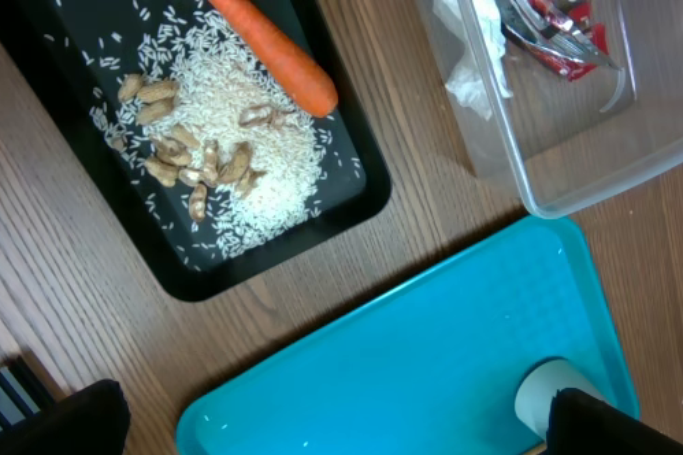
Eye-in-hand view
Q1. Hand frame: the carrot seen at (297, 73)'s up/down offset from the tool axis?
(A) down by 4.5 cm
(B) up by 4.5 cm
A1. (B)

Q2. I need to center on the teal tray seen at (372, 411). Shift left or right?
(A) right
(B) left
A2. (A)

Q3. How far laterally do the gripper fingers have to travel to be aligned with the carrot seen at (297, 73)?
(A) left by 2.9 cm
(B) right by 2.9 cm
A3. (A)

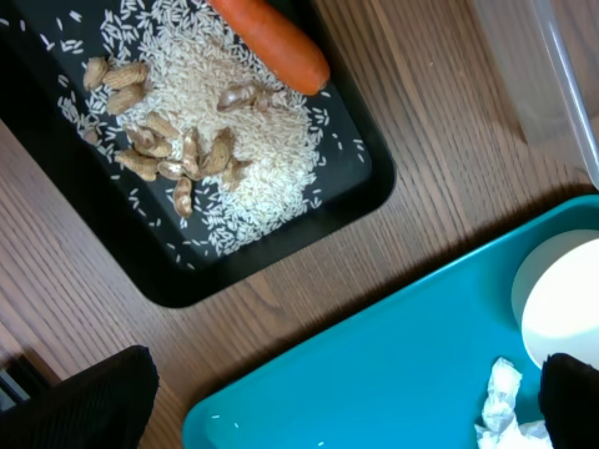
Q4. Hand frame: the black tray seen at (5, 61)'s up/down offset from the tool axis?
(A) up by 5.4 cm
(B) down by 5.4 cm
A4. (A)

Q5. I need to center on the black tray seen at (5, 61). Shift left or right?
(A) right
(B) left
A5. (B)

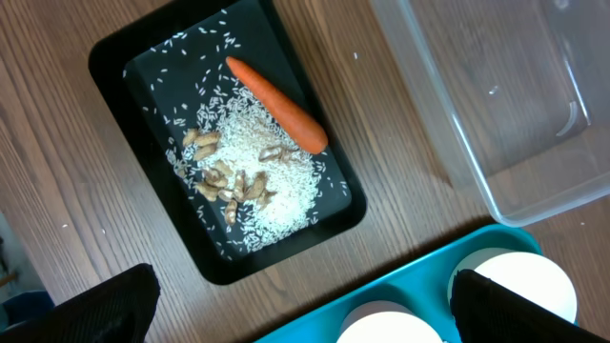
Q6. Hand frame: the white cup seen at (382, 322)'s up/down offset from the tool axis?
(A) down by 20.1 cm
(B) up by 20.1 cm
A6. (A)

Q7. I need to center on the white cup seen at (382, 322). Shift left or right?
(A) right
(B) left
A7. (A)

